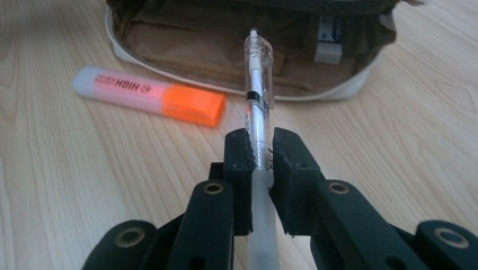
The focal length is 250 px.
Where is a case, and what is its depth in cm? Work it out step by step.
Pixel: (226, 51)
Endpoints: (114, 52), (380, 52)
Apparent span = 380 - 114 = 266 px
Physical span ~ 20.0 cm
Distance = focal length * physical span / apparent span = 250 * 20.0 / 266 = 18.8 cm
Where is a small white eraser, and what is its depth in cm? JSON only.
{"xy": [328, 46], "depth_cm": 17.5}
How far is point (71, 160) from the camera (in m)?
0.17
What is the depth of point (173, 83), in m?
0.18
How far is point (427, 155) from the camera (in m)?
0.15
